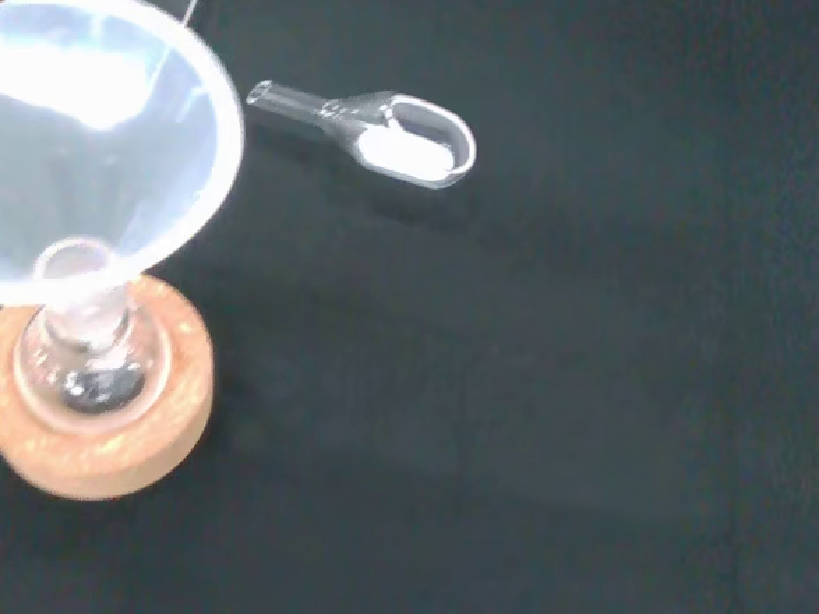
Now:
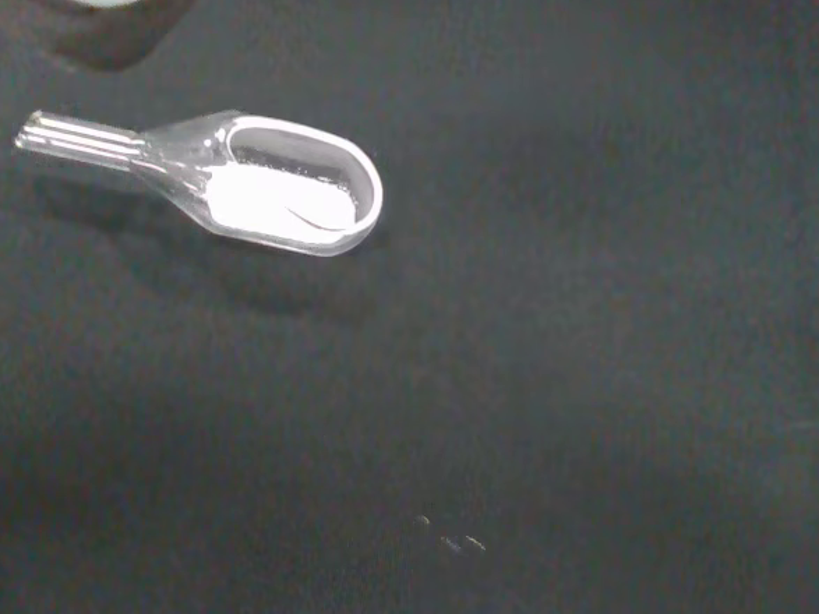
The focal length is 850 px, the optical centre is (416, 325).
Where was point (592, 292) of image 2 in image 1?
[596, 223]
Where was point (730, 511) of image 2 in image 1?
[672, 352]
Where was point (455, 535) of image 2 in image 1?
[514, 352]
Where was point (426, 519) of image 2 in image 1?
[497, 342]
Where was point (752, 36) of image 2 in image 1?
[703, 71]
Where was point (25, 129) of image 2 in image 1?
[254, 91]
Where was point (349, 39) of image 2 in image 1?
[443, 53]
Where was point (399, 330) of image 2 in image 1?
[479, 236]
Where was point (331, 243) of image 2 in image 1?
[440, 180]
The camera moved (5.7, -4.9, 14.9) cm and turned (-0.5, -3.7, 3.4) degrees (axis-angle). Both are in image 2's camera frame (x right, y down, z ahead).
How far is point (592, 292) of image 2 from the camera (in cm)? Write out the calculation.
Match in image 1: (596, 223)
Lens distortion: small
Without the rotation = (596, 223) rotated by (0.5, 3.7, -3.4) degrees = (648, 201)
Disparity in y = 201 − 292 = -91 px
Pixels from centre = 201 − 325 = -124 px
Depth = (focal length × move down − pixels from centre × move ahead) / disparity = (850 × (-4.9) − (-124) × 14.9) / (-91) = (-4165 − (-1847.6)) / (-91) = -2317.4 / (-91) = 25.5 cm
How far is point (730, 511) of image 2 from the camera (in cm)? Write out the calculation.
Match in image 1: (672, 352)
Lens distortion: small
Without the rotation = (672, 352) rotated by (0.5, 3.7, -3.4) degrees = (734, 328)
Disparity in y = 328 − 511 = -183 px
Pixels from centre = 328 − 325 = 3 px
Depth = (focal length × move down − pixels from centre × move ahead) / disparity = (850 × (-4.9) − 3 × 14.9) / (-183) = (-4165 − 44.7) / (-183) = -4209.7 / (-183) = 23.0 cm
